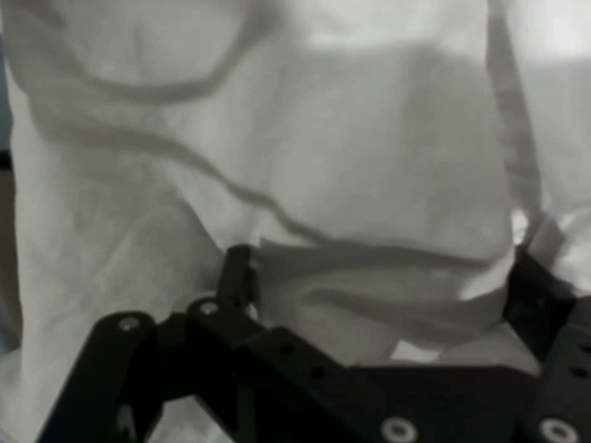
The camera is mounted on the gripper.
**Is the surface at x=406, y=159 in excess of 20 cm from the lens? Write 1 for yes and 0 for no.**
0

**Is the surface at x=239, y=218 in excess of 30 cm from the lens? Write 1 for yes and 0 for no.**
0

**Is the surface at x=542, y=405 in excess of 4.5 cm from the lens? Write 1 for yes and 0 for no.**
1

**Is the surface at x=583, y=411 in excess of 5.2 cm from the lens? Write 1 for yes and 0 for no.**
1

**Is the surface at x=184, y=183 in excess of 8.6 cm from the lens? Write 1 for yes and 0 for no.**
1

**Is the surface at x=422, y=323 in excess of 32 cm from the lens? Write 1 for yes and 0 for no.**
0

